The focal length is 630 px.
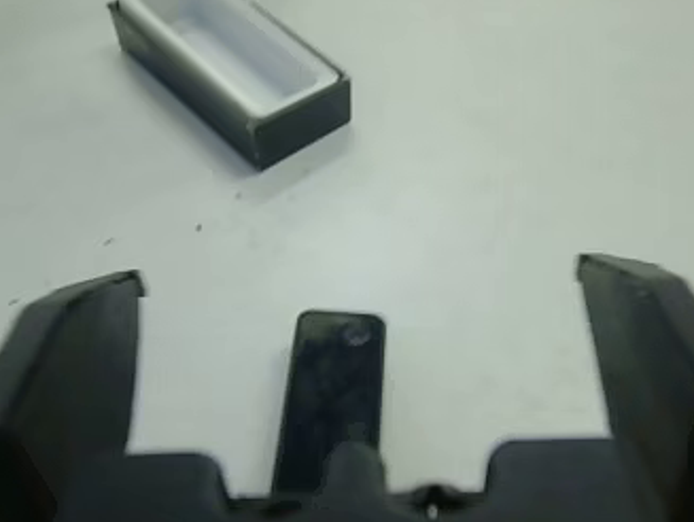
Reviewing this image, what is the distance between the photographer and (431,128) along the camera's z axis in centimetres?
26.5

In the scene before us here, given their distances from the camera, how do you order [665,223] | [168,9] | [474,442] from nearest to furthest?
[474,442], [665,223], [168,9]

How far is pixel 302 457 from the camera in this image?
0.528 feet

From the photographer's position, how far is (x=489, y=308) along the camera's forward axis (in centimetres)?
21.0

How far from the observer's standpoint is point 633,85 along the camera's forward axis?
280mm

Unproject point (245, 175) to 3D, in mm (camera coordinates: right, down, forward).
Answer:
(-39, -33, 249)

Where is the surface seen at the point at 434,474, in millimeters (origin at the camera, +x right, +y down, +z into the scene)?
(25, 61, 176)

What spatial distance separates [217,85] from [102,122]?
57 millimetres

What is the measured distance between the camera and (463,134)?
0.263 m

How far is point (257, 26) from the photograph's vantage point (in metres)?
0.271

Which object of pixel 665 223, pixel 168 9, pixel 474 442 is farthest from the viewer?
pixel 168 9

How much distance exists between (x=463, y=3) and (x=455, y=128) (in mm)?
92

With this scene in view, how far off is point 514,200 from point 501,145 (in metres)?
0.031

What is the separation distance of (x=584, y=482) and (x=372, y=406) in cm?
12.0

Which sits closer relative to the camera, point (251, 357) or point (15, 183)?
point (251, 357)

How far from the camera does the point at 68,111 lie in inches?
10.73

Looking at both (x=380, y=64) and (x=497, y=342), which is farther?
(x=380, y=64)

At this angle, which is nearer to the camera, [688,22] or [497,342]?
[497,342]

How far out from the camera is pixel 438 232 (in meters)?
0.231

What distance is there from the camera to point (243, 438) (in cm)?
18.3

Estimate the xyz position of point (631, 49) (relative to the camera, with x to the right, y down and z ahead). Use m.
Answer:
(0.133, -0.098, 0.296)

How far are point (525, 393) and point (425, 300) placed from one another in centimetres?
4.5

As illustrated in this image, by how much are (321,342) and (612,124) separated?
0.541ft
